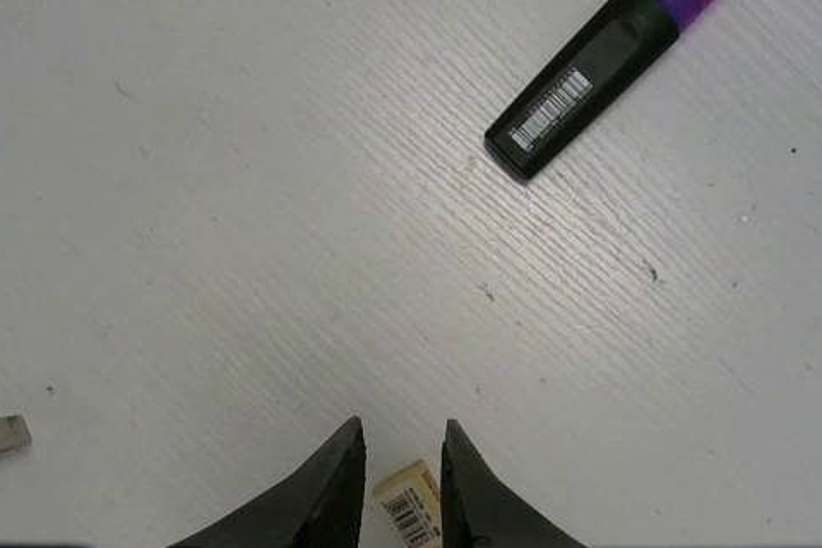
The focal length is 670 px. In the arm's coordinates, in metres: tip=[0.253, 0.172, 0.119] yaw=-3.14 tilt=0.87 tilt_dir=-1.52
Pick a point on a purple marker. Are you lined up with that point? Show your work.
Purple marker: pixel (653, 9)
Spot straight below the gripper: (430, 400)
Gap right in the picture ≈ 0.077 m
Gap up in the picture ≈ 0.139 m
Picture right, in the arm's axes = (cos(yaw), sin(yaw)) = (cos(-3.14), sin(-3.14)) = (-1.000, -0.002)
Picture up, in the arm's axes = (-sin(yaw), cos(yaw)) = (0.002, -1.000)
Move = gap right × picture right + gap up × picture up = 0.077 × (-1.000, -0.002) + 0.139 × (0.002, -1.000) = (-0.077, -0.139) m
Target = tip + move = (0.253, 0.172) + (-0.077, -0.139) = (0.176, 0.033) m
Distance to move = √((-0.077)² + (-0.139)²) = 0.159 m
Lined up (within 0.02 m)? 0.159 ≥ 0.02, so no
